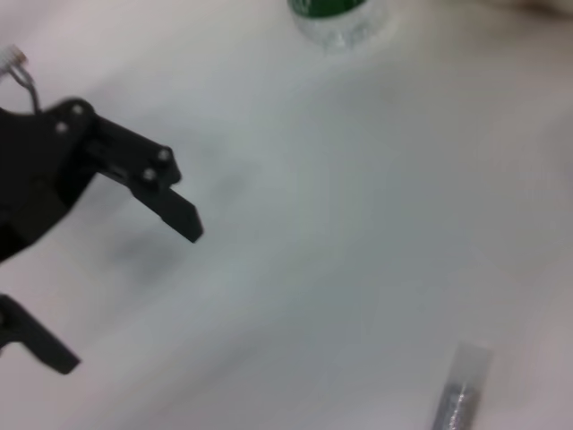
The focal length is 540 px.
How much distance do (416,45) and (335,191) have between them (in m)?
0.106

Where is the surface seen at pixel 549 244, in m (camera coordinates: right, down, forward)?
(0.119, 0.013, 0.253)

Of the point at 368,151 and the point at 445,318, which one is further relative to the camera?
the point at 368,151

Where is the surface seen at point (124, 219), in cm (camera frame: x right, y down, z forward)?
(-10.3, 0.2, 33.3)

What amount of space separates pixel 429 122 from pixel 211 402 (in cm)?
18.7

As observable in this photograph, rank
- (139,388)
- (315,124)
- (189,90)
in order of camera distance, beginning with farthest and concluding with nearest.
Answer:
1. (189,90)
2. (315,124)
3. (139,388)

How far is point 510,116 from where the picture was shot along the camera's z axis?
288mm

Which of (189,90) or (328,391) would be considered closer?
(328,391)

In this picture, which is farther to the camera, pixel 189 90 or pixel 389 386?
pixel 189 90

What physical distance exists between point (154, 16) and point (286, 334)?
27.2cm

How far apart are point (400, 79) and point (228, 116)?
0.357ft

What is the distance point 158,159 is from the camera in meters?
0.225

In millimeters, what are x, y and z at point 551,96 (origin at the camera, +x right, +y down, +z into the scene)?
(135, -63, 286)

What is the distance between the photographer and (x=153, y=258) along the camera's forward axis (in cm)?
31.5

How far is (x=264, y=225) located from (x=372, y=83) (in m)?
0.108

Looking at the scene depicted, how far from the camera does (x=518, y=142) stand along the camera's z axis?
0.280m

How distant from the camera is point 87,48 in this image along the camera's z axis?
0.418m

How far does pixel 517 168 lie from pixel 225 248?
0.521 feet

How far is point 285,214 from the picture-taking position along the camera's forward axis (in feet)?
0.991

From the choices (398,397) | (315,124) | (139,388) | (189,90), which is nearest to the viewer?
(398,397)

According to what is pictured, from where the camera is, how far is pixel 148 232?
0.324 meters

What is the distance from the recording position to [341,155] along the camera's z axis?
0.309m

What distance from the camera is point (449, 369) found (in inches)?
9.51
